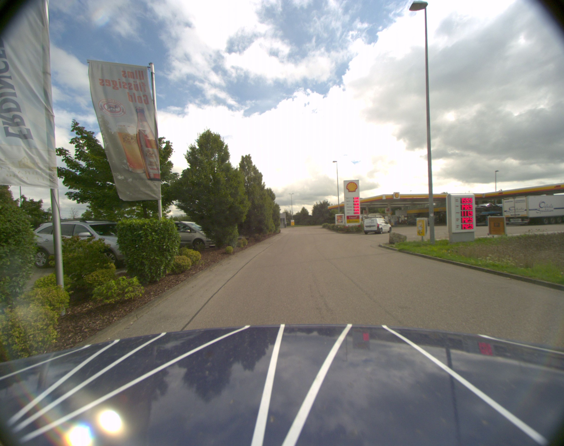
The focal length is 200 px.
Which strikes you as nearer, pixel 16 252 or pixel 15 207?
pixel 16 252

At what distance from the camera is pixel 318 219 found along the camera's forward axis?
77.4 meters

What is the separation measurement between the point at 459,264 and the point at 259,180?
43.6 feet

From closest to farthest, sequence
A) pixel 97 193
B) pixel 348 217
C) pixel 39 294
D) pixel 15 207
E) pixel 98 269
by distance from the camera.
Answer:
pixel 39 294 → pixel 98 269 → pixel 97 193 → pixel 15 207 → pixel 348 217

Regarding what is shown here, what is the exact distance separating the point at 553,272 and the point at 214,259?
10642mm

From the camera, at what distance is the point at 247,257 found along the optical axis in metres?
9.89

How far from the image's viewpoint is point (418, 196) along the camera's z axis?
3498cm

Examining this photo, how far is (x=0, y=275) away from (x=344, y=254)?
31.7 feet

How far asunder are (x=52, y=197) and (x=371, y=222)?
896 inches

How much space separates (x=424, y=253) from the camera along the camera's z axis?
837 centimetres

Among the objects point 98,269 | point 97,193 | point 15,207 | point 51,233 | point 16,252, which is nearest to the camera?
point 16,252

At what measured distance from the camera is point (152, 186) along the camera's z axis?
6.18m

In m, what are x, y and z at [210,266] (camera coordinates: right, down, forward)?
(-2.68, 1.53, 7.30)

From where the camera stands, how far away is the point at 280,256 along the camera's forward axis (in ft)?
31.9

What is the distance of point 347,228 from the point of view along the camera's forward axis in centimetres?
2549

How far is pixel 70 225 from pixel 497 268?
46.9ft

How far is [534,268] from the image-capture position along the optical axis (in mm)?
5382

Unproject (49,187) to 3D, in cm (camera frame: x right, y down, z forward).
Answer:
(-389, -62, 330)

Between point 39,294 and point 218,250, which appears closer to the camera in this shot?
point 39,294

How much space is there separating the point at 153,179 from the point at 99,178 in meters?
4.89

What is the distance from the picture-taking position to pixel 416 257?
8.16 meters

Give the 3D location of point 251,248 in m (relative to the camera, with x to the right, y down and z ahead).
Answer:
(-1.98, 1.46, 12.57)

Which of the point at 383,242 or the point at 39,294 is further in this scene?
the point at 383,242
